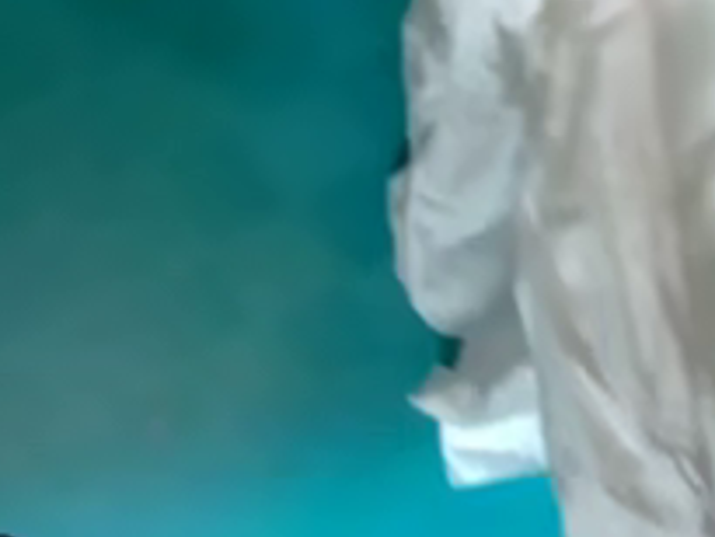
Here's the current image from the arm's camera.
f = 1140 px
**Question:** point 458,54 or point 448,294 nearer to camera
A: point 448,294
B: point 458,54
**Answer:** B

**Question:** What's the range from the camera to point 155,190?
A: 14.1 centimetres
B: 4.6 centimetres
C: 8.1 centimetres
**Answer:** A

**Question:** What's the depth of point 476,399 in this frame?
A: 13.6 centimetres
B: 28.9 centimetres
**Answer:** A

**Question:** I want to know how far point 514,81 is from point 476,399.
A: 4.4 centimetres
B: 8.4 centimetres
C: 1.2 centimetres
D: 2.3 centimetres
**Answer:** A

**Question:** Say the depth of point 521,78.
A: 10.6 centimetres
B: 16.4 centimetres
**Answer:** A

